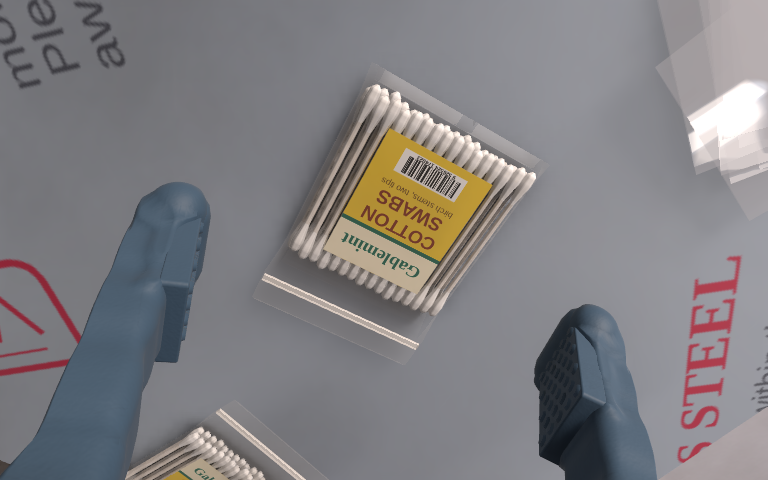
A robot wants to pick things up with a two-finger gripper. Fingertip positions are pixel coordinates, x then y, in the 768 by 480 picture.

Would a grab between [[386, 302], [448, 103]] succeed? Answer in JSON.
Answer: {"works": true}

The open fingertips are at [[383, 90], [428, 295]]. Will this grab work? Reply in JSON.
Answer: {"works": false, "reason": "too_narrow"}

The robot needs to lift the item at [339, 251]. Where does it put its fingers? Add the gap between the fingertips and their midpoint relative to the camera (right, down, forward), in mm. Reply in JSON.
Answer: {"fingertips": [[303, 156], [497, 256]], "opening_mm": 90, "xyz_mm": [8, -13, 188]}

